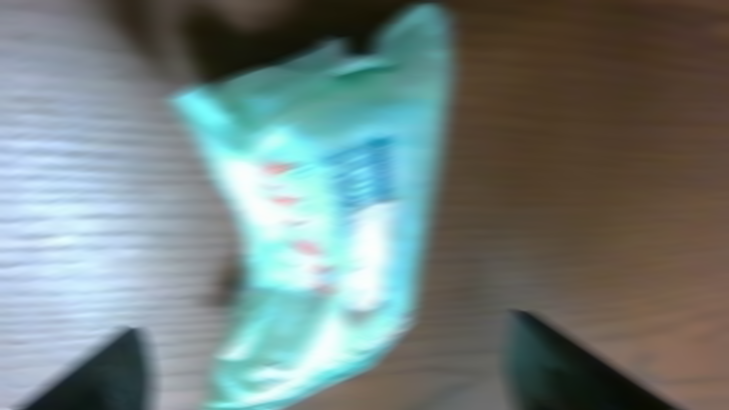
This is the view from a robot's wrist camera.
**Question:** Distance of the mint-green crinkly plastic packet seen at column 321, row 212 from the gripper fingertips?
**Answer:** 1.7 inches

